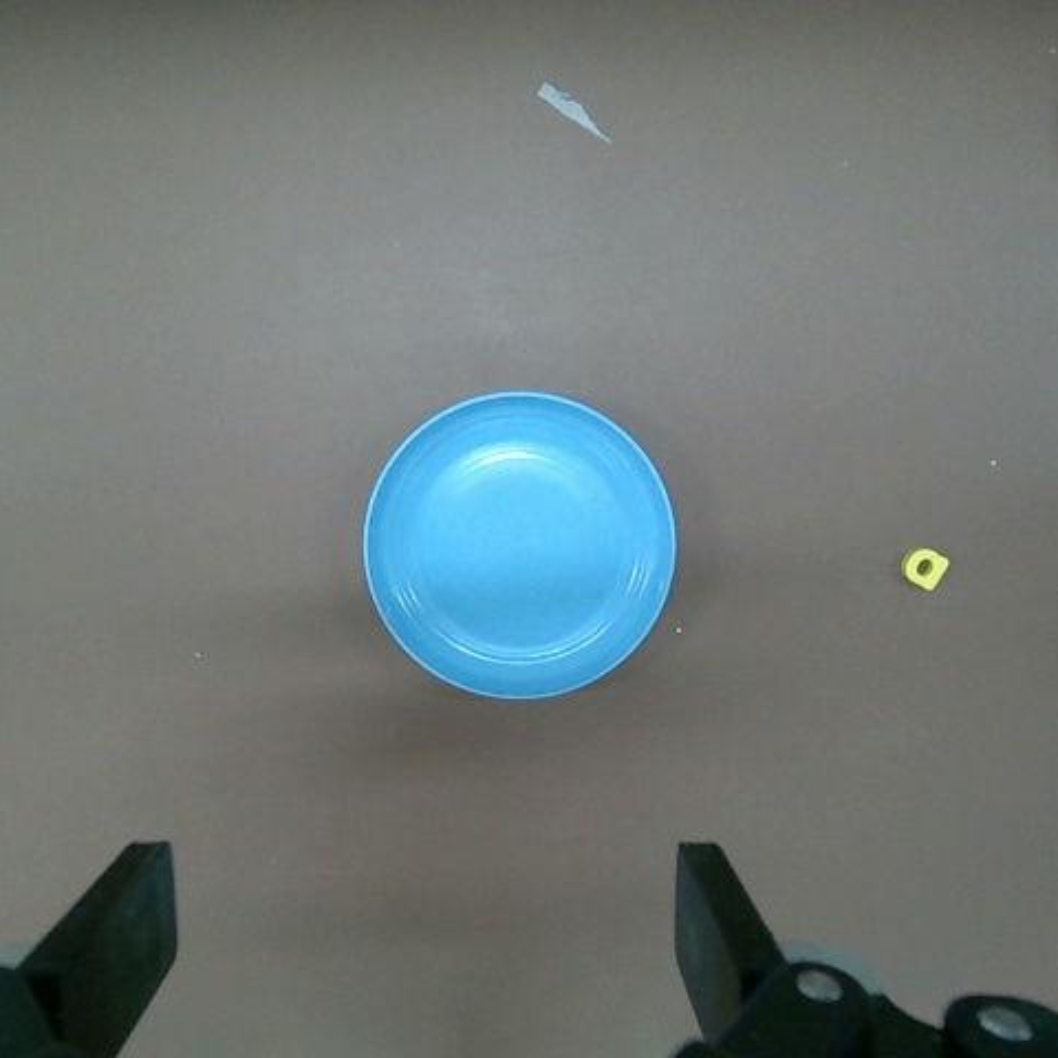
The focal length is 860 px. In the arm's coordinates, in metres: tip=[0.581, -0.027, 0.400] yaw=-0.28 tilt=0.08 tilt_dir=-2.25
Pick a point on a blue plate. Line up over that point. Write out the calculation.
Blue plate: pixel (521, 519)
Where the gripper would land: (484, 532)
Gap right in the picture ≈ 0.023 m
Gap up in the picture ≈ 0.009 m
Picture right, in the arm's axes = (cos(yaw), sin(yaw)) = (cos(-0.28), sin(-0.28)) = (0.961, -0.276)
Picture up, in the arm's axes = (-sin(yaw), cos(yaw)) = (0.276, 0.961)
Move = gap right × picture right + gap up × picture up = 0.023 × (0.961, -0.276) + 0.009 × (0.276, 0.961) = (0.025, 0.002) m
Target = tip + move = (0.581, -0.027) + (0.025, 0.002) = (0.606, -0.025) m
Distance to move = √(0.025² + 0.002²) = 0.025 m
Already lined up (within 0.02 m)? 0.025 ≥ 0.02, so no
